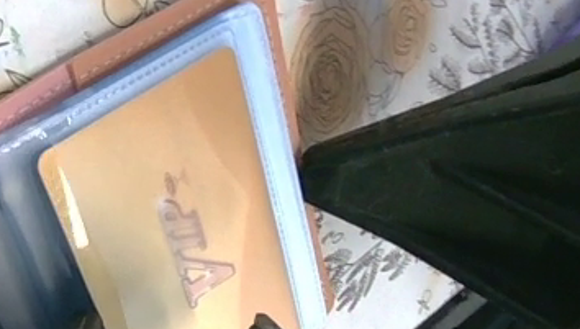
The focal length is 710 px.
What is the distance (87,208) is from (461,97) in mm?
100

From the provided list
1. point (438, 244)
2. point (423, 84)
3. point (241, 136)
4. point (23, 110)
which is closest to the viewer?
point (23, 110)

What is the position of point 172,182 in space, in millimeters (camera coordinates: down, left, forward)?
(4, 26, 152)

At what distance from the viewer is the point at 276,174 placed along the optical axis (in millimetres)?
181

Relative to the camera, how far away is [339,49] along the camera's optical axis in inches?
8.26

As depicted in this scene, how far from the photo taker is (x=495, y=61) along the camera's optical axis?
0.295m

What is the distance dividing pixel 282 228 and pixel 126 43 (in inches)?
2.57

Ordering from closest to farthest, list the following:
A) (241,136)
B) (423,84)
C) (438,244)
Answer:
1. (241,136)
2. (438,244)
3. (423,84)

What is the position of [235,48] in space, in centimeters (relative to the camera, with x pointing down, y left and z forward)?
(-2.6, 1.3, 16.5)

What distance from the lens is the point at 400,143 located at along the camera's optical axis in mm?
180

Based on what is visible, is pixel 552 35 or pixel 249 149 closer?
pixel 249 149

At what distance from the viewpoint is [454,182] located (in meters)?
0.183

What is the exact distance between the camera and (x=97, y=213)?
0.137m

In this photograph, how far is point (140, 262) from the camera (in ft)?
0.483

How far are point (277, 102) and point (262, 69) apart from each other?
1.0 cm

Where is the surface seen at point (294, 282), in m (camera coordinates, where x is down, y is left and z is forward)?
(0.032, -0.001, 0.193)

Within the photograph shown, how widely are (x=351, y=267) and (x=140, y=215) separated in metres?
0.104

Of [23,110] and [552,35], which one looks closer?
[23,110]

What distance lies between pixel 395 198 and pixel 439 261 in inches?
0.79

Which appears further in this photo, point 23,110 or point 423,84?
point 423,84

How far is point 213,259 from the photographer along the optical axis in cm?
16.5

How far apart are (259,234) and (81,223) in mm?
56

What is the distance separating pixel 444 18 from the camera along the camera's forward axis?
0.257 metres
